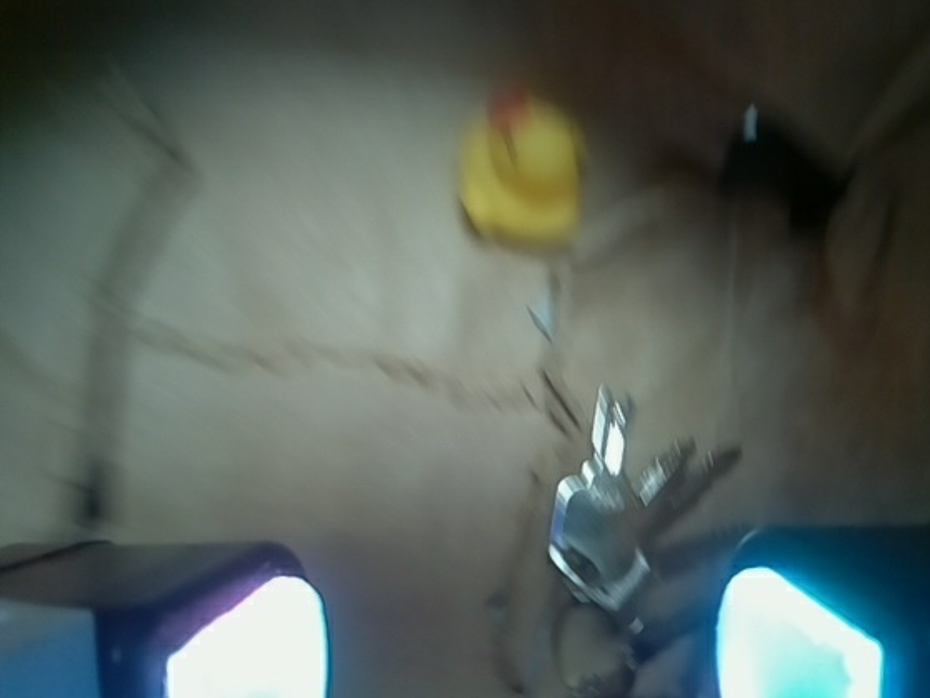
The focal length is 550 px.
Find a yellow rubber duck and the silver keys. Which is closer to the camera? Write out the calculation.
Yellow rubber duck: pixel (522, 174), depth ≈ 12.2 cm
Silver keys: pixel (607, 510), depth ≈ 14.6 cm
Compare the depths: 12.2 < 14.6
Closer to the camera: yellow rubber duck
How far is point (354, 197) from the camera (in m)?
0.133
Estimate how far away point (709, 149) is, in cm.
14.7
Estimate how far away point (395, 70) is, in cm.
13.2
